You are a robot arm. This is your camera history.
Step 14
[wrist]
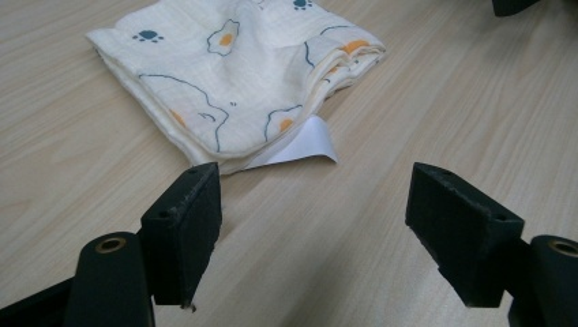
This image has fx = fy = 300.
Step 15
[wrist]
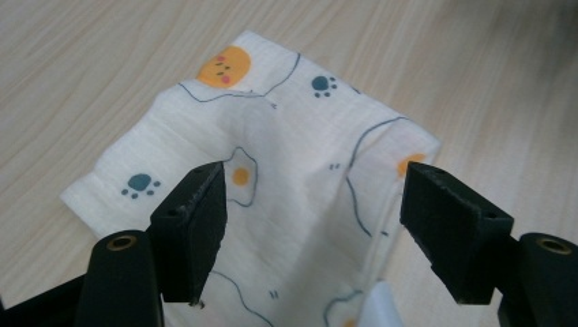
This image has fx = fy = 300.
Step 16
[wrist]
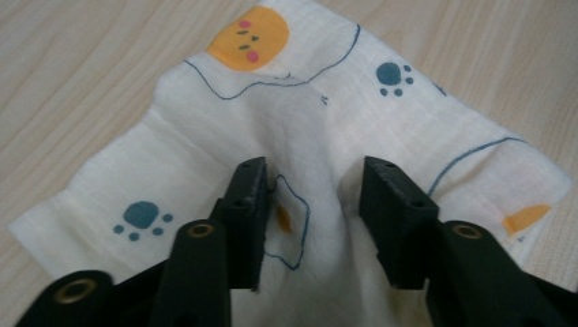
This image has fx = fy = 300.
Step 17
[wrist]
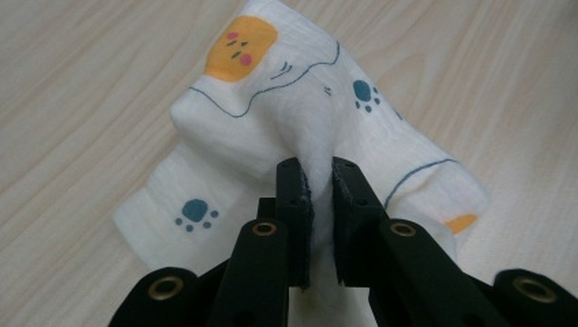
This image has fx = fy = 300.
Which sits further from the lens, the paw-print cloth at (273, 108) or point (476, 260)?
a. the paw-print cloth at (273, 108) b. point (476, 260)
b.
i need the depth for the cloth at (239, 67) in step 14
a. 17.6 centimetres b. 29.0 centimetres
a.
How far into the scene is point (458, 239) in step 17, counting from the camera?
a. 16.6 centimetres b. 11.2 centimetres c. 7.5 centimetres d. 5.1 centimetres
b.
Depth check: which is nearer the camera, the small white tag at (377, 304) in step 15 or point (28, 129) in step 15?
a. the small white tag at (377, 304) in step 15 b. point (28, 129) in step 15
a.
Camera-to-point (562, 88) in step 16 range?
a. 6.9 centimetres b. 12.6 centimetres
b.
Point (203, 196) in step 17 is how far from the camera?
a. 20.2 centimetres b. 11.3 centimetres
b.
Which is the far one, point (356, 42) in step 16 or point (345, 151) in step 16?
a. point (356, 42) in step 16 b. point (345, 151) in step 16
a.
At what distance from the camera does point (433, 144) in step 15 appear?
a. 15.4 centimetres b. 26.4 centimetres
a.
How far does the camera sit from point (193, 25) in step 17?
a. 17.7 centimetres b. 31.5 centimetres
a.
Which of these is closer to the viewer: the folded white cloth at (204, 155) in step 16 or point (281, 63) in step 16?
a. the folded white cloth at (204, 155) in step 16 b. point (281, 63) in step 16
a.
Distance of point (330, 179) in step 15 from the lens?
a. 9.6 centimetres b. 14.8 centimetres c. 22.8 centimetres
b.
